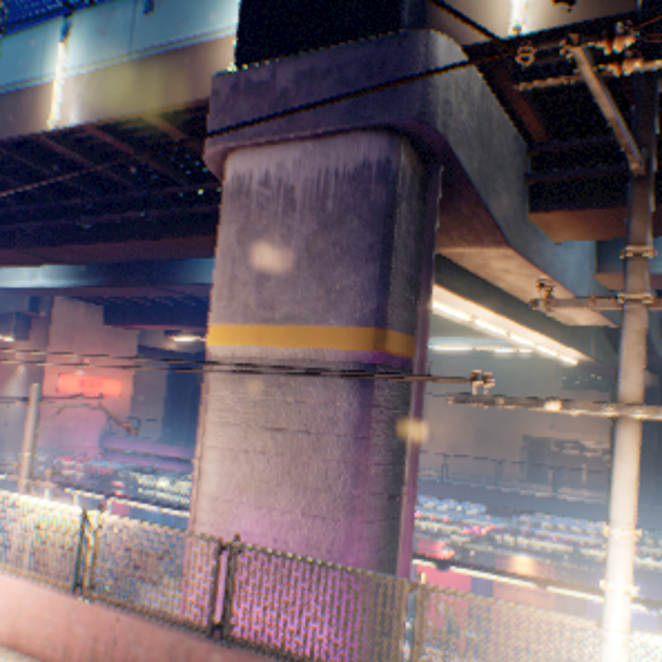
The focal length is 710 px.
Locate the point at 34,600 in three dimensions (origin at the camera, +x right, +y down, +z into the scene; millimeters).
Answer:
(-4271, 3915, 10311)

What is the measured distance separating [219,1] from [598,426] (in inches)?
1669

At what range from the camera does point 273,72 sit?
11277 millimetres

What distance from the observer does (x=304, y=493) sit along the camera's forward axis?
1004 cm

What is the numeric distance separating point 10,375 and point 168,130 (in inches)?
1290

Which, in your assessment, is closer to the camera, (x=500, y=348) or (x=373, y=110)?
(x=373, y=110)

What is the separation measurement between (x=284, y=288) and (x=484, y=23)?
15.7 ft

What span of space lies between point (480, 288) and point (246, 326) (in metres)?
6.17

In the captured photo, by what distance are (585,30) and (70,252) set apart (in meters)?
16.2

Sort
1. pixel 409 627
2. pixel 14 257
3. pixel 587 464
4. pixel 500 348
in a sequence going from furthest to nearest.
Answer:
1. pixel 587 464
2. pixel 500 348
3. pixel 409 627
4. pixel 14 257

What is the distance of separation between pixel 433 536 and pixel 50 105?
2362 centimetres

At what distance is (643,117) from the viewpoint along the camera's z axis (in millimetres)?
5957

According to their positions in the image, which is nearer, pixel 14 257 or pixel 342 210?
pixel 342 210

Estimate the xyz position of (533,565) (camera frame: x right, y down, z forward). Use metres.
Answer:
(8.39, 9.68, 28.80)

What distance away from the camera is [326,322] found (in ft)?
33.4

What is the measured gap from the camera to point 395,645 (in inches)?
283

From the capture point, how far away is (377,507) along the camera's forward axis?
9.92m

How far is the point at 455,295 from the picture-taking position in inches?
553

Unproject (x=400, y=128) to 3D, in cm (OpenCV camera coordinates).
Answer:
(98, -281, 1003)

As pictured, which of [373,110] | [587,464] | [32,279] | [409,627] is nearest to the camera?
[373,110]

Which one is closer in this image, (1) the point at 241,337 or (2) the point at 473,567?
(1) the point at 241,337

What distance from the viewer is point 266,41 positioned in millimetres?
11545

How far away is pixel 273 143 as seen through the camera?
11172mm
